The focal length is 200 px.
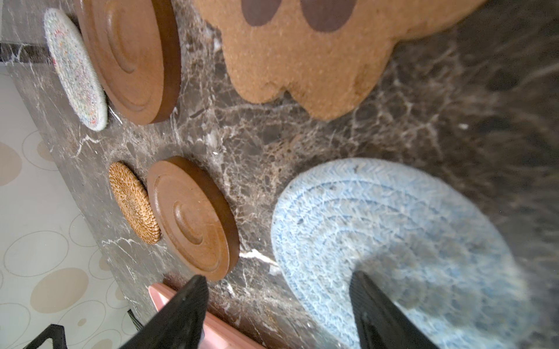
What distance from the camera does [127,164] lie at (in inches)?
8.94

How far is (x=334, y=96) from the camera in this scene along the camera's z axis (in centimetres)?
7.3

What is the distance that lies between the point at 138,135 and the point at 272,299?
18.6cm

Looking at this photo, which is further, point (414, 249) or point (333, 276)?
point (333, 276)

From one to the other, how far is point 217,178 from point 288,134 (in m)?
0.069

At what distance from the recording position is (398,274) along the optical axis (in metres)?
0.082

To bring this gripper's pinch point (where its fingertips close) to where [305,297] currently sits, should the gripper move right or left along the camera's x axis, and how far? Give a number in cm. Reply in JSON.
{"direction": "right", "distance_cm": 1.8}

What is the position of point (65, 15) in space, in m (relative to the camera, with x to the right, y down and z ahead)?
(-0.193, -0.134, 0.177)

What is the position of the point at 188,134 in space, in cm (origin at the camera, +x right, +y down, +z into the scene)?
(-6.6, -2.7, 14.3)

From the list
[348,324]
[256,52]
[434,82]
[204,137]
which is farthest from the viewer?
[204,137]

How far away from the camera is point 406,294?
83 millimetres

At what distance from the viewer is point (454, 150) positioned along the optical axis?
0.065 metres

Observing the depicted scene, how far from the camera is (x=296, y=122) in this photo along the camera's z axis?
9.3 cm

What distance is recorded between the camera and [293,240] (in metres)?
0.110

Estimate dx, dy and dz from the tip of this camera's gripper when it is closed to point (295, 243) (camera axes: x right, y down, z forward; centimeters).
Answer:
(1.0, -1.4, 1.6)

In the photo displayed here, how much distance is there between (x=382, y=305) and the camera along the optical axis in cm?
7.0

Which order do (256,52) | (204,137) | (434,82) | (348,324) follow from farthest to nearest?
(204,137), (348,324), (256,52), (434,82)

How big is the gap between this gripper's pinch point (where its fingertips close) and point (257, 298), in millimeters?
88

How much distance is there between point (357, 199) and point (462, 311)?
5.5cm

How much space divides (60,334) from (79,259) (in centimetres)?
41.2

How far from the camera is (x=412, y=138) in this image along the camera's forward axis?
0.070m

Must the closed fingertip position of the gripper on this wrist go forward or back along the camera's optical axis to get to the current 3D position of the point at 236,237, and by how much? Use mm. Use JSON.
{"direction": "forward", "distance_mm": 54}

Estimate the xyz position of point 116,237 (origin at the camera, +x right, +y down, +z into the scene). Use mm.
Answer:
(-317, 116, 380)

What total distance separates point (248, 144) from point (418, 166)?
0.269 ft

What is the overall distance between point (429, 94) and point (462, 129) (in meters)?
0.014

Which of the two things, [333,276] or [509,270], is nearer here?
[509,270]
